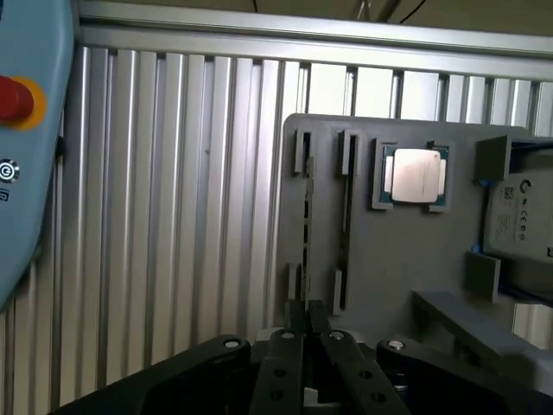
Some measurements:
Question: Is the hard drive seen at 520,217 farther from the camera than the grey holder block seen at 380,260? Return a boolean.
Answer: false

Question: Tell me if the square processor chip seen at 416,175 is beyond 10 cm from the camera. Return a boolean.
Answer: true

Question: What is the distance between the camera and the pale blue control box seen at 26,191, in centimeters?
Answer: 24.3 cm

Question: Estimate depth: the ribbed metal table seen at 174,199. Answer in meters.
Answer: 0.287 m

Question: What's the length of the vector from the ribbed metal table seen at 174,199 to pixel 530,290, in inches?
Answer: 10.8 in

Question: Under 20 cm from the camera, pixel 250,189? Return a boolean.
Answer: false

